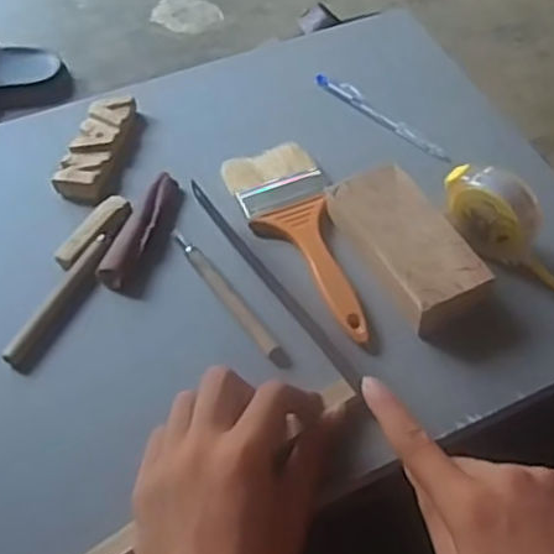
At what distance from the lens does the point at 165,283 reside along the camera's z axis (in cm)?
54.7

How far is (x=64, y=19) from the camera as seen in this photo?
3.792 feet

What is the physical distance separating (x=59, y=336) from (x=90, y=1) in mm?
796

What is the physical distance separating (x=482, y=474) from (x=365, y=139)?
31.7 centimetres

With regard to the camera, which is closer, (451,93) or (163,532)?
(163,532)

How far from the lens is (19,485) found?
479mm

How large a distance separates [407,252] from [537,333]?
0.339 feet

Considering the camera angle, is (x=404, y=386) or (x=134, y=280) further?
(x=134, y=280)

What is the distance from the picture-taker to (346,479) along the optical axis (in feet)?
1.446

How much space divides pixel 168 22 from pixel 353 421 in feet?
2.749

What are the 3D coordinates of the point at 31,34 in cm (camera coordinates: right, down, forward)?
(-34.9, -35.1, 114.3)

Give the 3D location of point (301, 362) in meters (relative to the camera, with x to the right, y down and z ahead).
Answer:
(0.017, 0.056, 0.504)

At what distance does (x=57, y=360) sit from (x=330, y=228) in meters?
0.205

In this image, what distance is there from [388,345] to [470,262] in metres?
0.077

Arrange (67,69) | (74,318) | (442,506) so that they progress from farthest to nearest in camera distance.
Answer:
(67,69) > (74,318) > (442,506)

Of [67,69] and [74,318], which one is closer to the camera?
[74,318]

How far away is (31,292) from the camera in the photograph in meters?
0.555

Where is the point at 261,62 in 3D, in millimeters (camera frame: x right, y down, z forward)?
(-13, -195, 698)

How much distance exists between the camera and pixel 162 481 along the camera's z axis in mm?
417

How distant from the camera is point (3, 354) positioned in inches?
20.36

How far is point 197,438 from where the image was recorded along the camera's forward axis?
1.367ft

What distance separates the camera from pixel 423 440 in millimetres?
407

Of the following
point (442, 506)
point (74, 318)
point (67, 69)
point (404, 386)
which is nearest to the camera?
point (442, 506)
